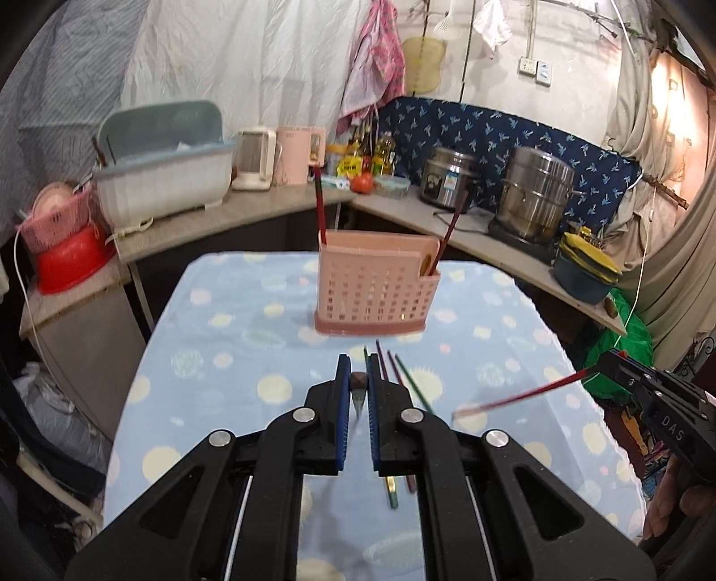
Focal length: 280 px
how far away is pixel (173, 387) from the camera in this shot
(Unit: centimeters) Reply in plain English.
Seen from the camera, pixel (173, 387) lies at a depth of 29.1 cm.
How do the grey-white lidded bin near (166, 178) and the pink utensil holder near (376, 288) compare, which is closer to the camera? Reply in plain English.
Of the pink utensil holder near (376, 288) and the grey-white lidded bin near (166, 178), the one nearer the lens is the pink utensil holder.
52 cm — is the tabletop near (233, 340) closer than that to the camera?
yep
Find the distance between pixel (271, 246) and the camera. (Unit: centimeters) Reply in plain English.
The estimated depth of pixel (271, 246) from the camera is 122.0 cm.
Tell me the distance from the viewpoint to pixel (405, 91). (Unit: centimeters) Reply in plain English.
The depth at pixel (405, 91) is 125.9 cm.
Out of pixel (335, 367) and pixel (213, 140), which is closer in? Reply in plain English.
Comparing how far pixel (335, 367) and pixel (213, 140) are from the camera, the nearer is pixel (335, 367).
